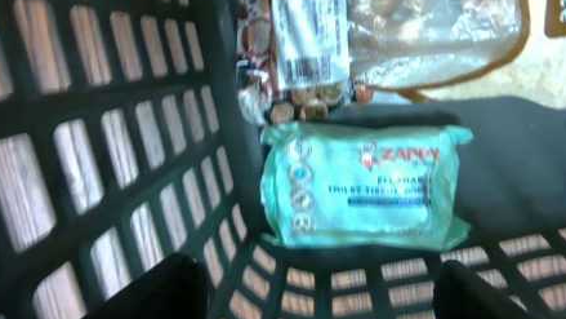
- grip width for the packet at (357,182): 6.7 cm
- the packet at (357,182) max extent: 11.5 cm
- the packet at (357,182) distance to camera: 24.1 cm
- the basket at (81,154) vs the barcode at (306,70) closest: The basket
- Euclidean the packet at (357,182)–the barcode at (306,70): 7.0 cm
